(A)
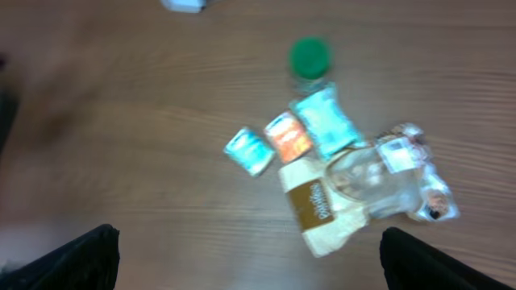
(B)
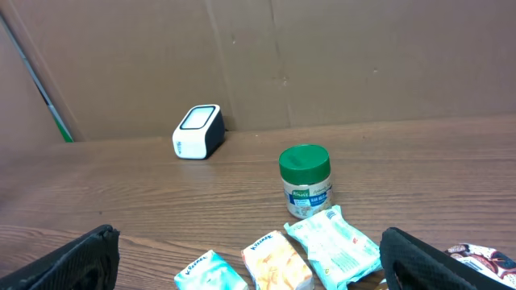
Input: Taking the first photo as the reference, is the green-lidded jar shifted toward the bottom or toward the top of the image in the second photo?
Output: Toward the bottom.
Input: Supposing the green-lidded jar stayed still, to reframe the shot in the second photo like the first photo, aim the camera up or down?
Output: Down.
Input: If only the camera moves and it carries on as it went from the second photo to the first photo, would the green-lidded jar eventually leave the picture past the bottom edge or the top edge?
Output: The top edge.
